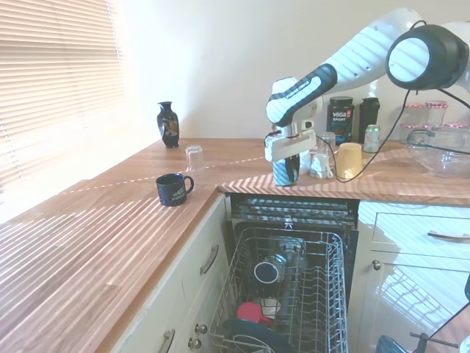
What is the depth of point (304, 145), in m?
1.018
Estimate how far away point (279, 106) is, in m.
0.806
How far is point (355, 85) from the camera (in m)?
0.685
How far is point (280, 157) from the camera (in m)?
0.981
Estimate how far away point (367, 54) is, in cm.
60.8
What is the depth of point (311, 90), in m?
0.717
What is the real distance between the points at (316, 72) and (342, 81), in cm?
6.6
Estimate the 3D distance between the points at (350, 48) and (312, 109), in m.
0.230
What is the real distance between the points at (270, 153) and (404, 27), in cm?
50.1
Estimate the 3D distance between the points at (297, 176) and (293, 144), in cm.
12.4
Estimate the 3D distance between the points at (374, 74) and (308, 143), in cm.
40.1
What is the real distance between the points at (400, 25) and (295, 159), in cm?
53.3
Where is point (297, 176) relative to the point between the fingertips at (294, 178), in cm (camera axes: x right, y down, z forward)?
0.8, -0.5, -1.0
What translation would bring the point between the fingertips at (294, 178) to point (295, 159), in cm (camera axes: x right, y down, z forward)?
-0.4, -6.4, -3.2
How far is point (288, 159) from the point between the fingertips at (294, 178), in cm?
8.6
